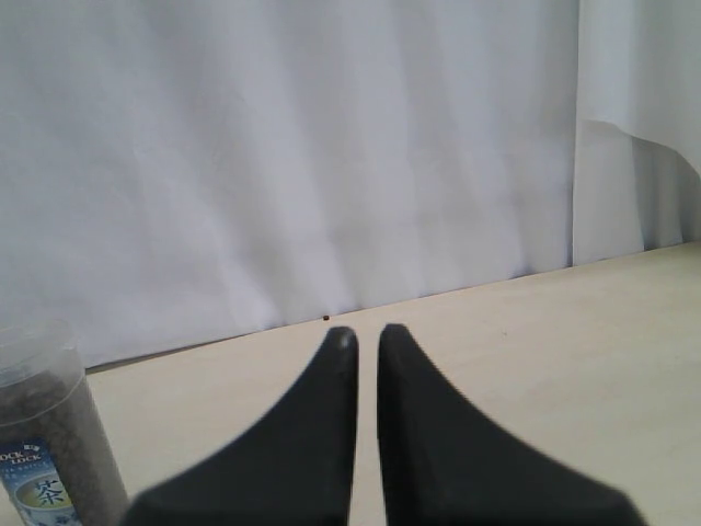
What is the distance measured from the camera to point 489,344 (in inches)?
23.30

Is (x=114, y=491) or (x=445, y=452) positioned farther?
(x=114, y=491)

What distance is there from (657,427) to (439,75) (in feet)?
1.373

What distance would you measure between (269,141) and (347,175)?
0.101m

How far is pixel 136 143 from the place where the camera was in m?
0.616

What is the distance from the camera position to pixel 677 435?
42.3cm

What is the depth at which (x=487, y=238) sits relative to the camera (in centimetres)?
71.2

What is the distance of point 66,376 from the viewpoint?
0.388 meters

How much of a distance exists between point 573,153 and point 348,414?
0.681 metres

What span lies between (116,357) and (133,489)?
26.9 centimetres

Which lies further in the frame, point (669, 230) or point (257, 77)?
point (669, 230)

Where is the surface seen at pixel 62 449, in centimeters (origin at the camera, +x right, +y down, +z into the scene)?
(-19.9, 14.5, 37.8)

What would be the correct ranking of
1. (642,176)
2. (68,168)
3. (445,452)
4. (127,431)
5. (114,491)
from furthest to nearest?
(642,176) → (68,168) → (127,431) → (114,491) → (445,452)

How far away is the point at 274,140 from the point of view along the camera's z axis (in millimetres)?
634

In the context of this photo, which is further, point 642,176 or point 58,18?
point 642,176

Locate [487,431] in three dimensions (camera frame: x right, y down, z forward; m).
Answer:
(0.019, 0.026, 0.074)

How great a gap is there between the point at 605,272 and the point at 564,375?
24.4cm

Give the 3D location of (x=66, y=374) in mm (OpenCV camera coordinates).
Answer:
(-202, 95, 389)

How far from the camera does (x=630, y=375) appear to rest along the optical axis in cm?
50.2

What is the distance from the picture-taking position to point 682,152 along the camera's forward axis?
651 mm

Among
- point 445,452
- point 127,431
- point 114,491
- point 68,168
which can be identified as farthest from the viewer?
point 68,168

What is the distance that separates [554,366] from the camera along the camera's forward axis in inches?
21.04

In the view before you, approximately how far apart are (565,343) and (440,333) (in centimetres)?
13.6
